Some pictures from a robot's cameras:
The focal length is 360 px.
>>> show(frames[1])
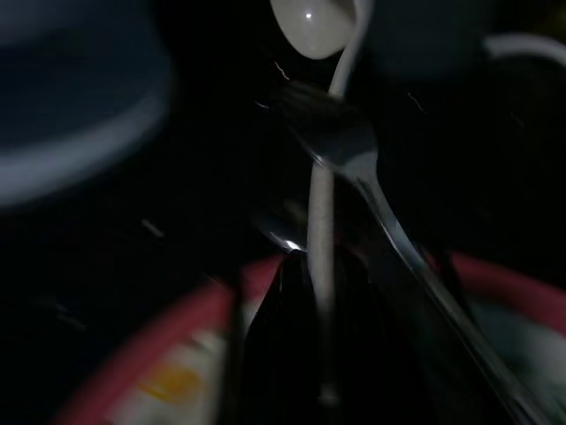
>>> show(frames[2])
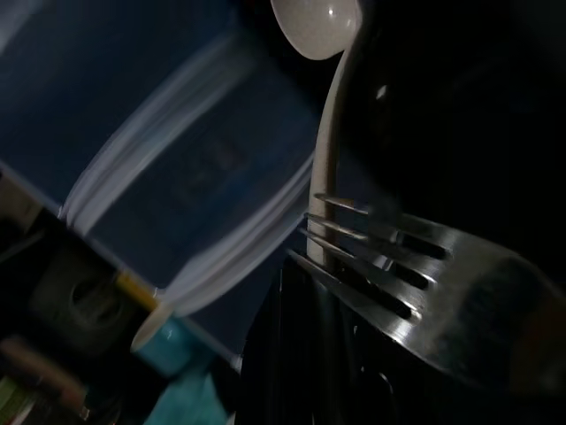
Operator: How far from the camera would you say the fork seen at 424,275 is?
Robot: 7.1 cm.
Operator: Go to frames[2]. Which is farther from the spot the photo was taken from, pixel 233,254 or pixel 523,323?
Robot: Pixel 233,254.
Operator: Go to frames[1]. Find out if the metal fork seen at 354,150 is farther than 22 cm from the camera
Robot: No.
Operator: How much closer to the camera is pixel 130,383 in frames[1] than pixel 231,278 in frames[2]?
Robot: 13.5 cm.
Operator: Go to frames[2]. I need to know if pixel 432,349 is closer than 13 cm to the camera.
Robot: Yes.
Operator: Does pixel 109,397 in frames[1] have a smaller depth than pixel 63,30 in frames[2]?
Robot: Yes.
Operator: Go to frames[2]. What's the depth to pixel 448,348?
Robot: 6.3 cm.
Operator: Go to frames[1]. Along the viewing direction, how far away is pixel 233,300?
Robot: 13.9 cm.
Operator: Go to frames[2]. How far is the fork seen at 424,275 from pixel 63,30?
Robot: 26.4 cm.
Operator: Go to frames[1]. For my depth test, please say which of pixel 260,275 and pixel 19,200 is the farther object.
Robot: Pixel 19,200.
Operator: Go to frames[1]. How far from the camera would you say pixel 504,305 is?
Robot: 12.8 cm.
